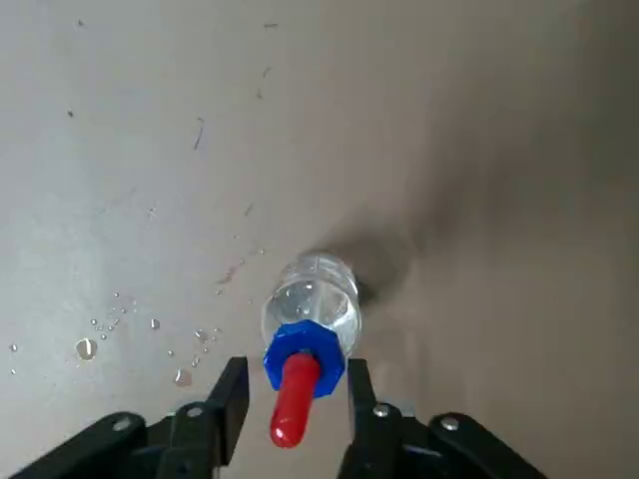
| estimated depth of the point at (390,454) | 8 centimeters |
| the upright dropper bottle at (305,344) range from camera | 17 centimeters |
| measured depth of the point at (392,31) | 24 centimeters |
